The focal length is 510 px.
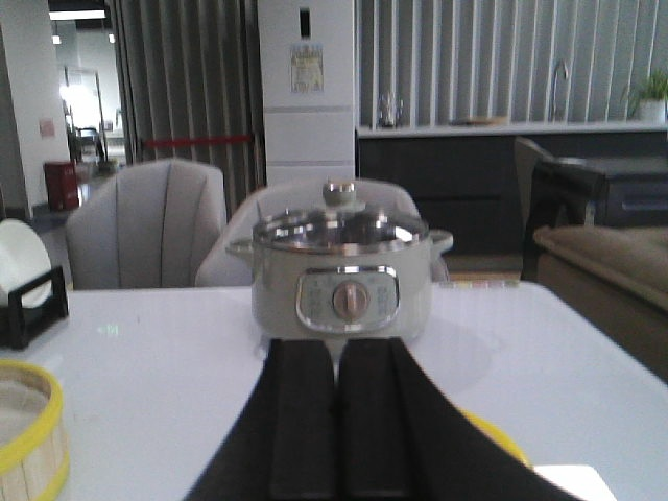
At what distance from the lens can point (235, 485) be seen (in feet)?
0.23

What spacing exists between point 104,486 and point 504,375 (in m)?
0.42

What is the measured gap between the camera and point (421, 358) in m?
0.63

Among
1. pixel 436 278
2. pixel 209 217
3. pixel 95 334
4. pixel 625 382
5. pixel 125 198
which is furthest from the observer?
pixel 125 198

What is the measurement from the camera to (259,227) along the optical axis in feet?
2.27

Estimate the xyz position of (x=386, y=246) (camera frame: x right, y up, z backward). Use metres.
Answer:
(0.066, -0.010, -0.602)

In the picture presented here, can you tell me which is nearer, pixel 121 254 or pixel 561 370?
pixel 561 370

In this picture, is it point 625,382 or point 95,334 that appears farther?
point 95,334

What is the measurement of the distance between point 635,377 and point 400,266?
0.28 m

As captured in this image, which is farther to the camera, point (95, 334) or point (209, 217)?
point (209, 217)

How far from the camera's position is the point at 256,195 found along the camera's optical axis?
3.569ft

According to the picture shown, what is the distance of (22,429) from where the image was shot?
0.45 m

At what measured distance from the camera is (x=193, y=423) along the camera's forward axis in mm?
505

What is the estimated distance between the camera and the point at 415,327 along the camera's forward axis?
0.64 m

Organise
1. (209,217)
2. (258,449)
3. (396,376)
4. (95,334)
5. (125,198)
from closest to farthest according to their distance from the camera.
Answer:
(258,449)
(396,376)
(95,334)
(209,217)
(125,198)

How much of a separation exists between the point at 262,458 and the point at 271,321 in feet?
1.85

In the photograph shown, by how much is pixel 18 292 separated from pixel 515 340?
647 mm

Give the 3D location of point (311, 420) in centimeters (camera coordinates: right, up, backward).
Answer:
(-0.3, -3.0, -8.6)

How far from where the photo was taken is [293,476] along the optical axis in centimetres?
7.4

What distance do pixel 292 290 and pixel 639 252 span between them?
1.06 m

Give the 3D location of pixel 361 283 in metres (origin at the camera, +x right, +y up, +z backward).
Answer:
(0.035, -0.051, -0.585)

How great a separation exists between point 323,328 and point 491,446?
1.713 feet

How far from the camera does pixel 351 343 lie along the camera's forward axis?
0.11 metres
